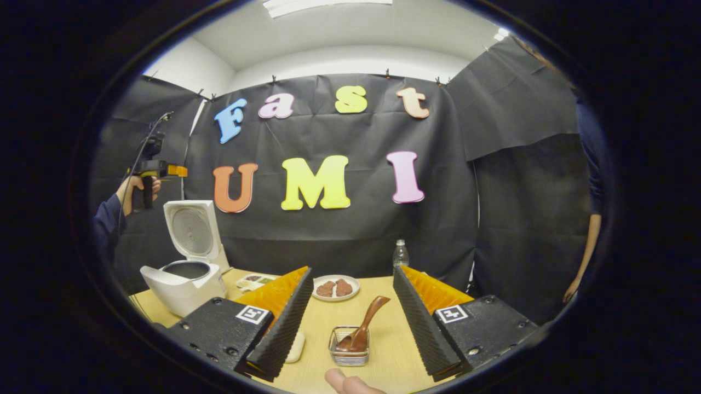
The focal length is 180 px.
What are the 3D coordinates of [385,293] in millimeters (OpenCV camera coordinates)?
(130, 404, 583)

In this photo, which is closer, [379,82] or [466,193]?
[466,193]

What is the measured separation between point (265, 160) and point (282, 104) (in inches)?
16.83

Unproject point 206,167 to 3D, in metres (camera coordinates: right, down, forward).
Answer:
(-0.874, -0.222, 0.769)

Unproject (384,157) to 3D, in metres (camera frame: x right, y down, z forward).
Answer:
(0.171, -0.259, 0.903)

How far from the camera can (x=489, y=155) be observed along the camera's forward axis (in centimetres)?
71.0

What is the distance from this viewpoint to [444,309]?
6.4cm

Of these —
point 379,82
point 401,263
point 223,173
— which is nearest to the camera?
point 401,263

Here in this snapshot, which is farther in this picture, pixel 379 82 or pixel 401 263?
pixel 379 82

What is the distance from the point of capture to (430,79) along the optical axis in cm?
101.9

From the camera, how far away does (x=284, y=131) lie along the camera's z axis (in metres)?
0.870

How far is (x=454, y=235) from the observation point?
0.847 meters

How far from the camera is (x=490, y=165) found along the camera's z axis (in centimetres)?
71.7

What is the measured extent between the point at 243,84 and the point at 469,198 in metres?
1.823

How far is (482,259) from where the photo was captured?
736 millimetres

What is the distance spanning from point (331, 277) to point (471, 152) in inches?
42.59

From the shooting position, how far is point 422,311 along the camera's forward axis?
0.072 meters

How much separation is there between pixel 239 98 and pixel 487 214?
174.1 cm

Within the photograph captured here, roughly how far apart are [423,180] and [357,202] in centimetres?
37.2

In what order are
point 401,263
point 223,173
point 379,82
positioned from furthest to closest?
point 379,82 → point 223,173 → point 401,263

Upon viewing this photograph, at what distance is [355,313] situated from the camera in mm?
453

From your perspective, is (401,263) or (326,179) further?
(326,179)

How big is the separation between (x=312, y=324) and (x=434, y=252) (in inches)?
29.14
